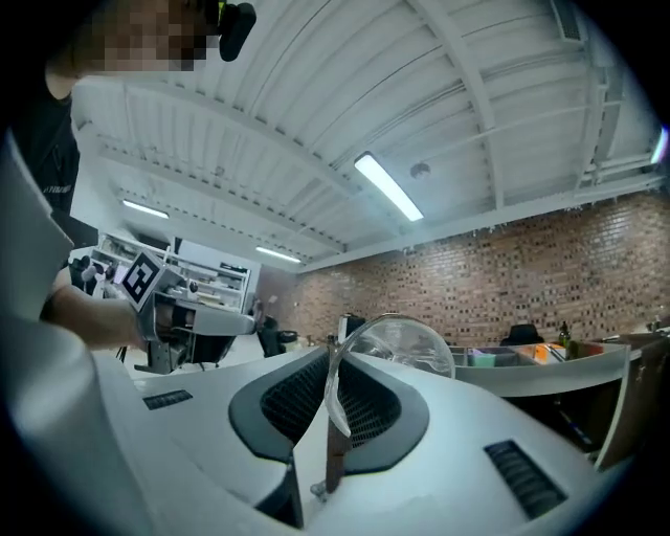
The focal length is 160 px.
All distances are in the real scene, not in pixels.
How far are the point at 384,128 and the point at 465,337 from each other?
351.4 centimetres

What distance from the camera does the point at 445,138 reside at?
5.044ft

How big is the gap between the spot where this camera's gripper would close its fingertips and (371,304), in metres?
4.114

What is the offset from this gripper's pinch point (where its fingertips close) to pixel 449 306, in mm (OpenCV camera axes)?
(2244, 649, 2355)

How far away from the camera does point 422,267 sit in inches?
124.58

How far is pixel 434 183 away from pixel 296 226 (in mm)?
3635

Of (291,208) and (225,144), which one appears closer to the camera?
(225,144)

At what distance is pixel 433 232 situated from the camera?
3.133m

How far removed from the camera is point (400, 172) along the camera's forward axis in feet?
7.580

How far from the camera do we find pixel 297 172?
2.808m

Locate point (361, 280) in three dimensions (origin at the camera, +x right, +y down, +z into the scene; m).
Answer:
(0.962, 0.344, 4.511)

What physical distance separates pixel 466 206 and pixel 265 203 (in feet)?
15.640

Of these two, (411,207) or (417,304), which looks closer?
(411,207)

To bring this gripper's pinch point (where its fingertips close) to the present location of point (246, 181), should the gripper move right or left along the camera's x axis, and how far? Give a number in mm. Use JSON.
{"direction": "left", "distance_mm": 1886}

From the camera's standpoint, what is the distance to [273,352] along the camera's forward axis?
2.307 meters

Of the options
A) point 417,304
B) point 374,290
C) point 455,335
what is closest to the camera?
point 455,335

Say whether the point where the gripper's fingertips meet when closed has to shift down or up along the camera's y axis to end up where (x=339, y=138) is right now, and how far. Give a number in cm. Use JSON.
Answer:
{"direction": "up", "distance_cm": 201.9}

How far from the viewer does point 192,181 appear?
115.34 inches

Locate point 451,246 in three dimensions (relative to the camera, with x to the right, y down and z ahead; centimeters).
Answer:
(251.6, -44.4, 273.6)

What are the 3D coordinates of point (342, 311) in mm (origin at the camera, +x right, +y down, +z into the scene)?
(436, 1319, 4697)

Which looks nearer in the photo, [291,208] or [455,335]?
[455,335]

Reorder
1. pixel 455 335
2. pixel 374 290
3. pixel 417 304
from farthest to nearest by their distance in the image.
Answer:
pixel 374 290
pixel 417 304
pixel 455 335

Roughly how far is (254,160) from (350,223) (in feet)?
8.869

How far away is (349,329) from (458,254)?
8.859 ft

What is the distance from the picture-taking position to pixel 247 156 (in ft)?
8.227

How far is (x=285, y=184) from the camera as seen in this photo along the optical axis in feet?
10.424

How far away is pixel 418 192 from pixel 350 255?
2975mm
